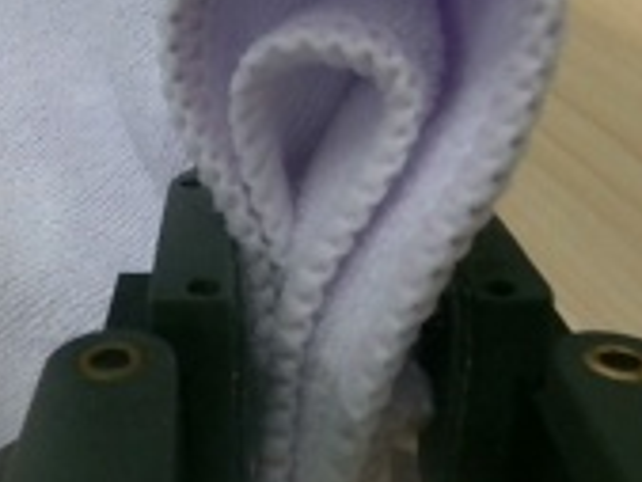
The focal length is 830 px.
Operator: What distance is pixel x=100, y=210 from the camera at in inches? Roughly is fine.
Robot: 6 in
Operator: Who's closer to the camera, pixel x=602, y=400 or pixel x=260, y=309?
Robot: pixel x=602, y=400
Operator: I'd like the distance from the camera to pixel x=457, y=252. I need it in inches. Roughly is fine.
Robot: 3 in
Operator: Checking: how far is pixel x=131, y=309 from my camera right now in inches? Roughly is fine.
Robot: 3 in
